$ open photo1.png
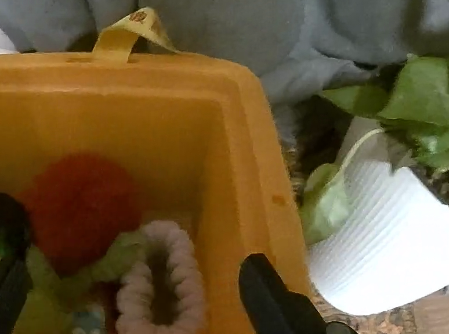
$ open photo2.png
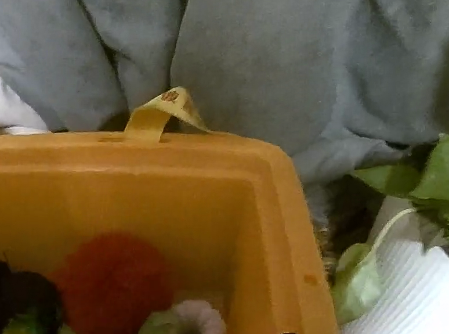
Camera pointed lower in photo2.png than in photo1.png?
no

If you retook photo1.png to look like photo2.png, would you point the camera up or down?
up

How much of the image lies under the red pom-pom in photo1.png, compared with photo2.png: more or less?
more

